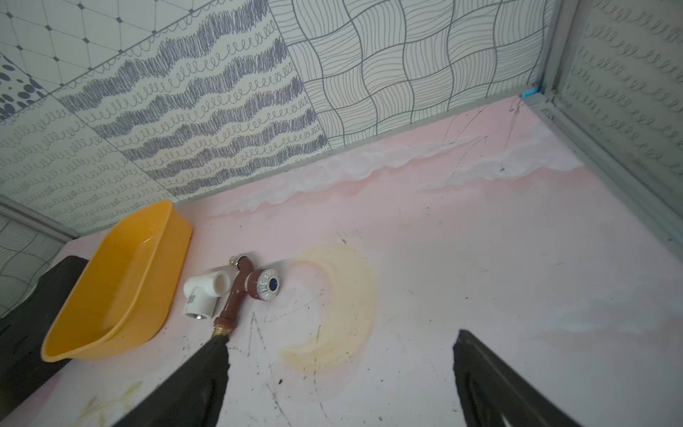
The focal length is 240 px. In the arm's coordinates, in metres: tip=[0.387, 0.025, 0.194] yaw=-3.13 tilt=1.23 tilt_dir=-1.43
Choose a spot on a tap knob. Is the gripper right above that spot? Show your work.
Tap knob: pixel (267, 284)
Where the gripper would land: (403, 402)
Gap right in the picture: about -0.150 m
Gap up in the picture: about 0.114 m
Picture right, in the arm's axes = (cos(yaw), sin(yaw)) = (cos(-3.13), sin(-3.13)) = (-1.000, -0.012)
Picture up, in the arm's axes = (-sin(yaw), cos(yaw)) = (0.012, -1.000)
Move = gap right * picture right + gap up * picture up = -0.150 * (-1.000, -0.012) + 0.114 * (0.012, -1.000) = (0.151, -0.112) m
Goal = tip + move = (0.387, 0.025) + (0.151, -0.112) = (0.538, -0.087) m
Length of the move = sqrt(0.151^2 + (-0.112)^2) = 0.188 m
Lined up (within 0.02 m)? 0.188 >= 0.02, so no
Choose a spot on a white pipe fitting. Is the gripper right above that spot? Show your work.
White pipe fitting: pixel (203, 292)
Where the gripper would land: (403, 402)
Gap right in the picture: about -0.253 m
Gap up in the picture: about 0.116 m
Picture right, in the arm's axes = (cos(yaw), sin(yaw)) = (cos(-3.13), sin(-3.13)) = (-1.000, -0.012)
Picture up, in the arm's axes = (-sin(yaw), cos(yaw)) = (0.012, -1.000)
Move = gap right * picture right + gap up * picture up = -0.253 * (-1.000, -0.012) + 0.116 * (0.012, -1.000) = (0.254, -0.113) m
Goal = tip + move = (0.387, 0.025) + (0.254, -0.113) = (0.641, -0.088) m
Length of the move = sqrt(0.254^2 + (-0.113)^2) = 0.278 m
Lined up (within 0.02 m)? 0.278 >= 0.02, so no
